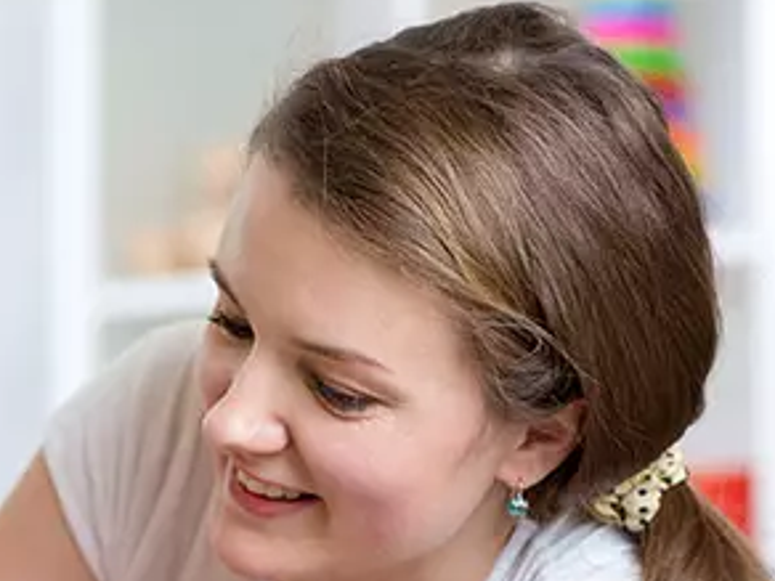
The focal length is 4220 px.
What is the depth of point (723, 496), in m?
3.544
